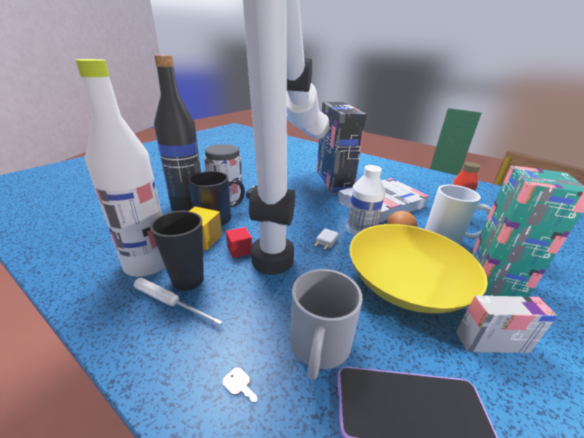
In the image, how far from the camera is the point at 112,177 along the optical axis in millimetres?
372

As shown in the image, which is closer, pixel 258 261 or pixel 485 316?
pixel 485 316

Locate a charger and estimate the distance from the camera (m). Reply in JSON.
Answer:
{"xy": [327, 239], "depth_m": 0.540}

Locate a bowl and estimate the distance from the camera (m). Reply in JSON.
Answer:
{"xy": [417, 268], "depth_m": 0.496}

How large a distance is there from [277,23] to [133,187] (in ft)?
0.893

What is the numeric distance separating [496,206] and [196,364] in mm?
477

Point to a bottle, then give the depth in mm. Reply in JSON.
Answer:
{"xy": [175, 137], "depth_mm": 547}

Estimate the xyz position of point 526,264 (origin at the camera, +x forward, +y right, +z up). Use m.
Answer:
(0.409, 0.333, -0.065)

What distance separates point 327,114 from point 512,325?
586mm

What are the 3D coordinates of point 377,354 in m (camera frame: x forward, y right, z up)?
(0.357, 0.106, -0.168)

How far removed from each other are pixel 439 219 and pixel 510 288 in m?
0.154

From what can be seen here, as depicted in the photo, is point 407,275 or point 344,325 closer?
point 344,325

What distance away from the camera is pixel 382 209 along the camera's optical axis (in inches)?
24.59

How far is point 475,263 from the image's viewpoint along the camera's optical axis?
0.442 m

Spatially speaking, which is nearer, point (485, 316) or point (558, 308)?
point (485, 316)

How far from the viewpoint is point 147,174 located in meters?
0.405

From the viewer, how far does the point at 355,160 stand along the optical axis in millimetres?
706

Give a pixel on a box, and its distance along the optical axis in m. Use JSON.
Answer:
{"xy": [527, 228], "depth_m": 0.386}

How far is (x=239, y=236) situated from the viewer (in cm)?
50.1

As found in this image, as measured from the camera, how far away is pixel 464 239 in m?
0.585

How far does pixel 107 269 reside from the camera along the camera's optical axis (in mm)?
469
